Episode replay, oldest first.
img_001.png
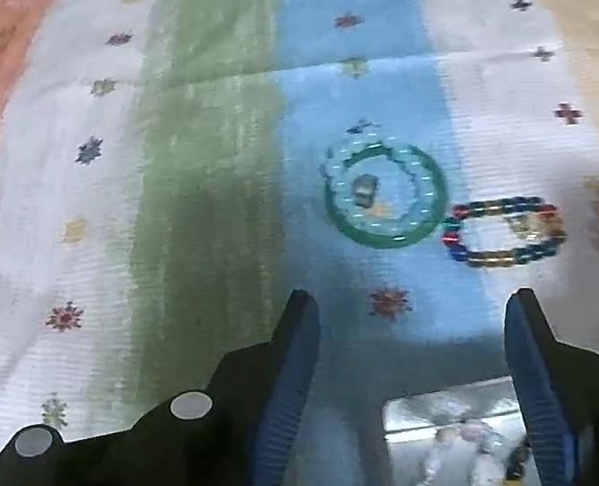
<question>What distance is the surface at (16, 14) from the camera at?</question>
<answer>43.8 cm.</answer>
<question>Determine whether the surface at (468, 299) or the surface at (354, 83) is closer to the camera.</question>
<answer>The surface at (468, 299).</answer>
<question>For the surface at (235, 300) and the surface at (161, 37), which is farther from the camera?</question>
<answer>The surface at (161, 37).</answer>
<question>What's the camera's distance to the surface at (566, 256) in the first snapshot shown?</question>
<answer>28.7 cm.</answer>
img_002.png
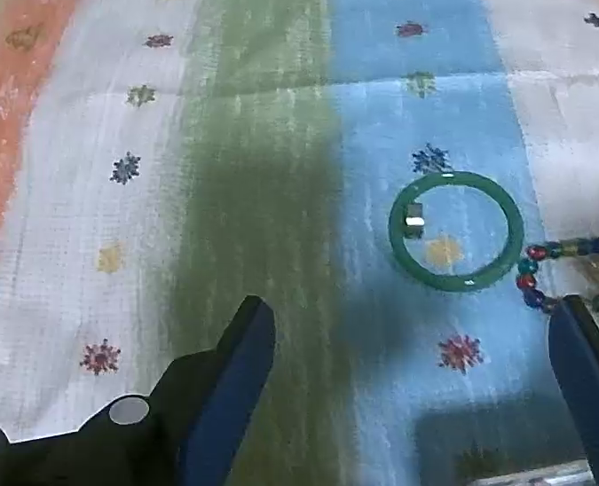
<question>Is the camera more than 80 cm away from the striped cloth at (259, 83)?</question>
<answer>No.</answer>
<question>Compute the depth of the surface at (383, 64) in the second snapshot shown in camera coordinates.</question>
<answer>34.7 cm.</answer>
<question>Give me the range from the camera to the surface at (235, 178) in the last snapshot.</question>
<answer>31.5 cm.</answer>
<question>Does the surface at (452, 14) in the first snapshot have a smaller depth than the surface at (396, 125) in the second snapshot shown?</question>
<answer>No.</answer>
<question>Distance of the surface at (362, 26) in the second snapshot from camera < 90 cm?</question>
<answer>Yes.</answer>
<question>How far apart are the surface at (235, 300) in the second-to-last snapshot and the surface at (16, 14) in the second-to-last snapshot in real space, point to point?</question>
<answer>36.8 cm.</answer>
